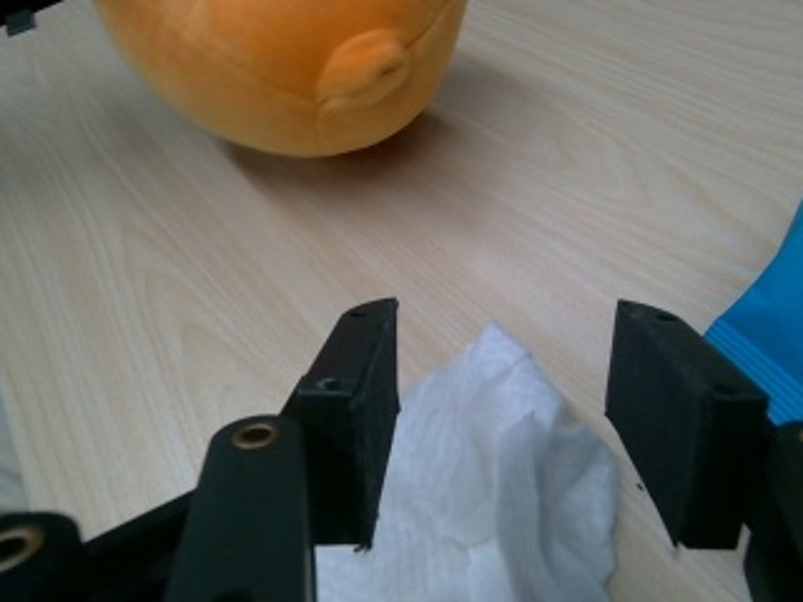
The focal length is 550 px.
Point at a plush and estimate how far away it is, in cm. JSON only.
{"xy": [302, 76], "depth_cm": 18.3}
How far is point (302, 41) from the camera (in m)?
0.176
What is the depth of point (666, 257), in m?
0.193
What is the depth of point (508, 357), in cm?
14.1
